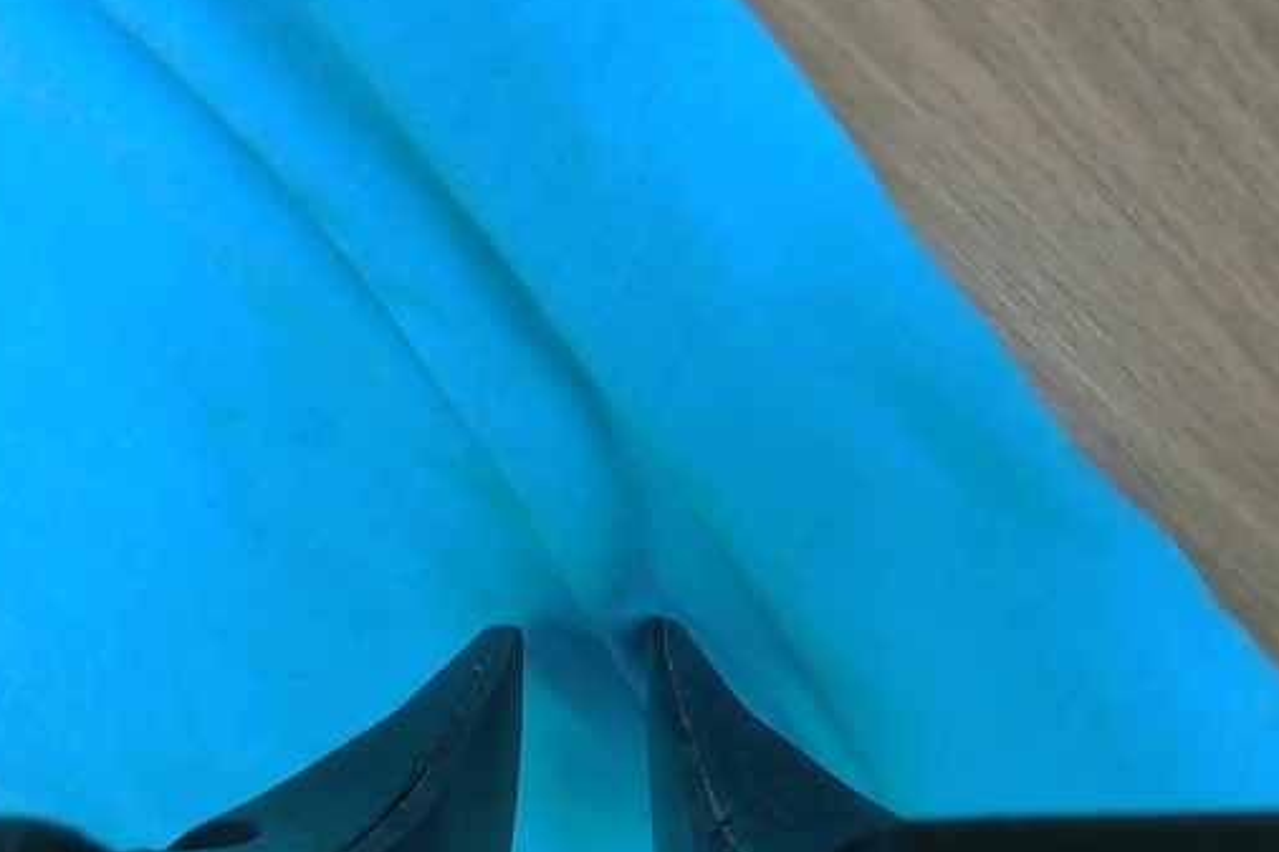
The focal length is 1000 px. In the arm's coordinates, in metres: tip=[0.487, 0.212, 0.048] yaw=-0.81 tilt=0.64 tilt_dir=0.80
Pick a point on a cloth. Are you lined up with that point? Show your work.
Cloth: at (322, 292)
Going straight down, the gripper lands at: (583, 632)
Error right in the image ≈ -0.036 m
Error up in the image ≈ 0.052 m
Image right, in the arm's axes = (cos(yaw), sin(yaw)) = (cos(-0.81), sin(-0.81)) = (0.689, -0.724)
Image up, in the arm's axes = (-sin(yaw), cos(yaw)) = (0.724, 0.689)
Move = error right × image right + error up × image up = -0.036 × (0.689, -0.724) + 0.052 × (0.724, 0.689) = (0.013, 0.062) m
Goal = tip + move = (0.487, 0.212) + (0.013, 0.062) = (0.500, 0.274) m
Distance to move = √(0.013² + 0.062²) = 0.063 m
Lined up (within 0.02 m)? 0.063 ≥ 0.02, so no
